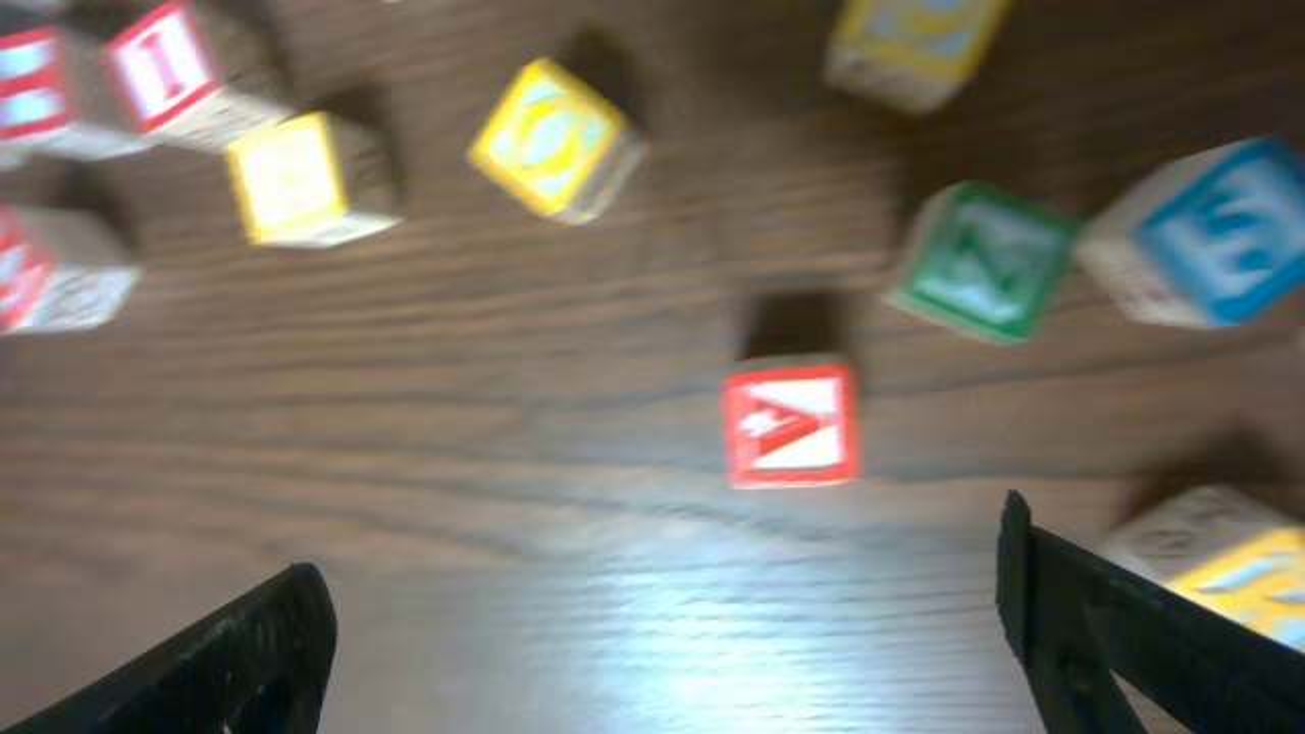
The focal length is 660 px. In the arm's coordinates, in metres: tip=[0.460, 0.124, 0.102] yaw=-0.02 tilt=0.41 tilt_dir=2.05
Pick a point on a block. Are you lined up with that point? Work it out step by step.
Block: pixel (790, 425)
Going straight down, the gripper lands at: (722, 455)
Offset right in the picture ≈ 0.020 m
Offset up in the picture ≈ 0.015 m
Picture right, in the arm's axes = (cos(yaw), sin(yaw)) = (cos(-0.02), sin(-0.02)) = (1.000, -0.020)
Picture up, in the arm's axes = (-sin(yaw), cos(yaw)) = (0.020, 1.000)
Move = offset right · picture right + offset up · picture up = 0.020 · (1.000, -0.020) + 0.015 · (0.020, 1.000) = (0.020, 0.015) m
Goal = tip + move = (0.460, 0.124) + (0.020, 0.015) = (0.480, 0.139) m
Distance to move = √(0.020² + 0.015²) = 0.025 m
Lined up (within 0.02 m)? 0.025 ≥ 0.02, so no
